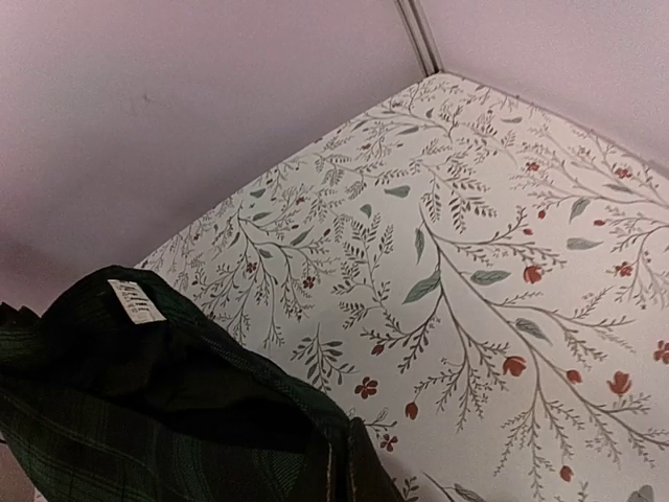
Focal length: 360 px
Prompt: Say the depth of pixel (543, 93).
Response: about 357 mm

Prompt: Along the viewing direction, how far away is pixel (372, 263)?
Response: about 322 mm

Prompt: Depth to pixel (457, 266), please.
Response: about 279 mm

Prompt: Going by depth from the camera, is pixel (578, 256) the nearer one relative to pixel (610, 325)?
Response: no

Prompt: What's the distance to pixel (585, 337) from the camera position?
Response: about 192 mm

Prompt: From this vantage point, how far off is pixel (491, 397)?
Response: about 200 mm

